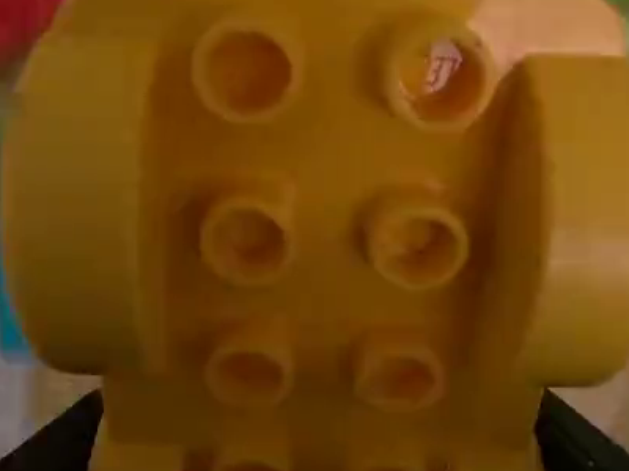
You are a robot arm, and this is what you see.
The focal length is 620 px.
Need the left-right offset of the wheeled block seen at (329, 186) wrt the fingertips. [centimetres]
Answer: Right by 0.1 cm.
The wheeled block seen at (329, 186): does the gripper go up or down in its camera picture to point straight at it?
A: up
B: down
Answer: A
